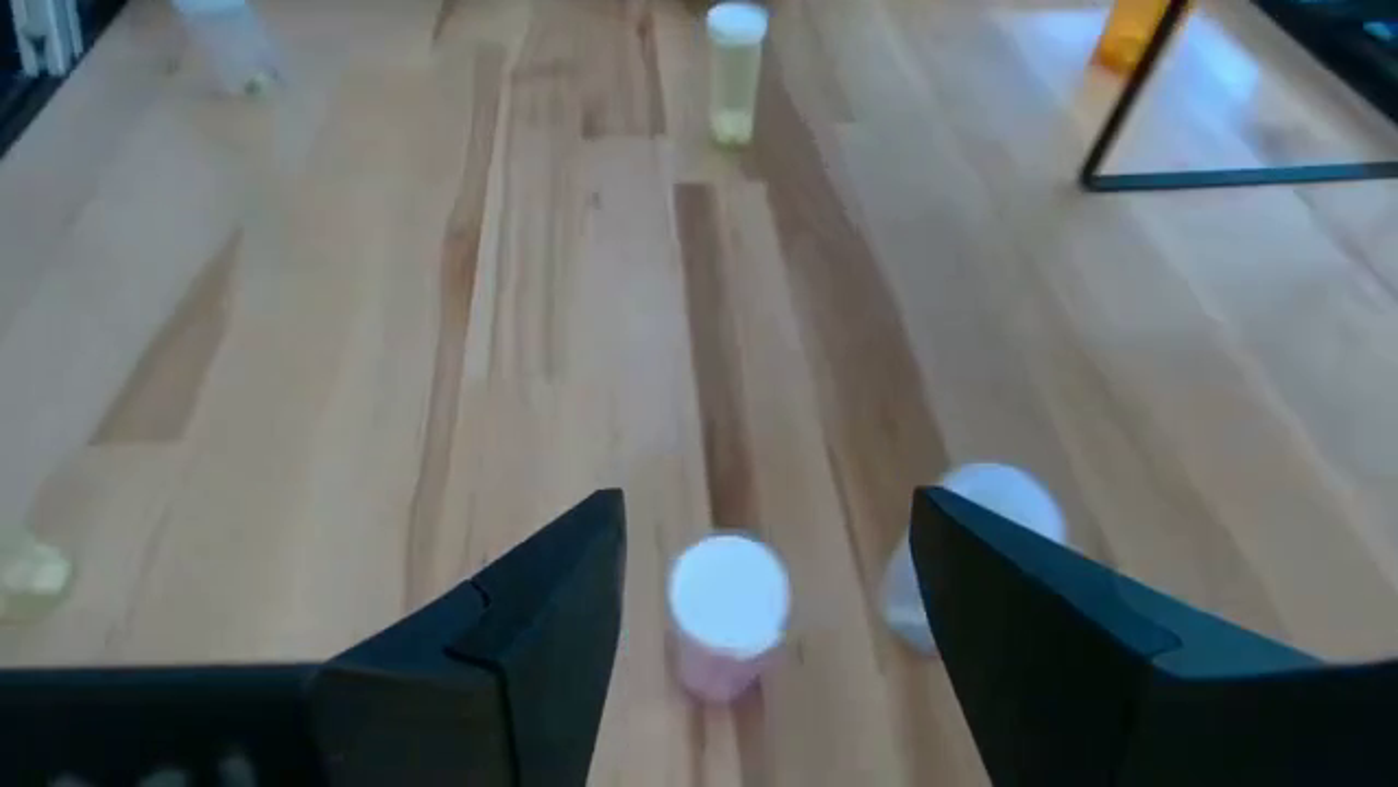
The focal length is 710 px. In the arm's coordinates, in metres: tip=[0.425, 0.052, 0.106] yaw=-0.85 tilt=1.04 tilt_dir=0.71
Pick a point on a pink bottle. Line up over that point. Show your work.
Pink bottle: at (728, 608)
Where the gripper would land: (756, 642)
Offset right in the picture ~ -0.006 m
Offset up in the picture ~ 0.007 m
Picture right, in the arm's axes = (cos(yaw), sin(yaw)) = (cos(-0.85), sin(-0.85)) = (0.660, -0.751)
Picture up, in the arm's axes = (-sin(yaw), cos(yaw)) = (0.751, 0.660)
Move = offset right * picture right + offset up * picture up = -0.006 * (0.660, -0.751) + 0.007 * (0.751, 0.660) = (0.001, 0.009) m
Goal = tip + move = (0.425, 0.052) + (0.001, 0.009) = (0.426, 0.061) m
Length of the move = sqrt(0.001**2 + 0.009**2) = 0.009 m
Lined up before moving (within 0.02 m)? 0.009 < 0.02, so yes
